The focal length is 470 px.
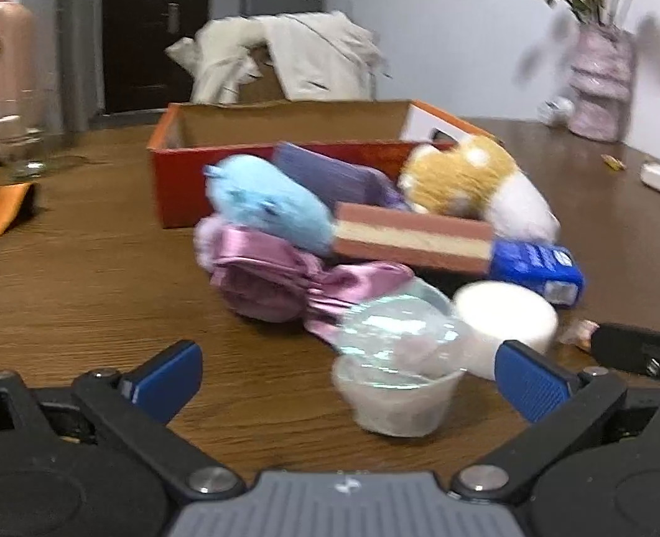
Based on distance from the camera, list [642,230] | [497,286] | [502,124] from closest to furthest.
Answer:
[497,286] < [642,230] < [502,124]

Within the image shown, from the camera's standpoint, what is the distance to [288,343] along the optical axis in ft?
0.896

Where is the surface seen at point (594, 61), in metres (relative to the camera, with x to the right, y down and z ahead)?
(0.532, -0.408, 0.755)

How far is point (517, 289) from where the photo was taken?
0.268 meters

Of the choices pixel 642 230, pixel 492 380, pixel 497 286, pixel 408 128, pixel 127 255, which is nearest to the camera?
pixel 492 380

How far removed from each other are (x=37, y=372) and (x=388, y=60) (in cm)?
213.9

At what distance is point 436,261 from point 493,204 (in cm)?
10.9

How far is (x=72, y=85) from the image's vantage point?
345.8cm

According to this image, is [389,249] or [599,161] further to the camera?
[599,161]

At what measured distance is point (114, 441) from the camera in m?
0.075

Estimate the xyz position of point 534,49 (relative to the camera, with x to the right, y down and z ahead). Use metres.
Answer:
(0.561, -0.594, 1.085)

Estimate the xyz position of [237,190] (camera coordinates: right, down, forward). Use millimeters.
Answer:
(-54, -45, 267)

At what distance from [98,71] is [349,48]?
161.25 inches

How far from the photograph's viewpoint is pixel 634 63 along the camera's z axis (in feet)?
2.532

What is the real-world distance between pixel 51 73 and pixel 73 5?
0.946 meters

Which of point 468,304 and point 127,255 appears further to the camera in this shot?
point 127,255

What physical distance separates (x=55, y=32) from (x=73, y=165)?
10.761 ft

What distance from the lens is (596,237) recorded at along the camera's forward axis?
41.3 centimetres

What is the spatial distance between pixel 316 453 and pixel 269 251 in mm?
110

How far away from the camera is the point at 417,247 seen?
0.945 ft

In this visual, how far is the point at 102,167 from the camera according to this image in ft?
1.798

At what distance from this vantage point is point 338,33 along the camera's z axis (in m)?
1.235

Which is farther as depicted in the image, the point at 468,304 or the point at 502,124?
the point at 502,124
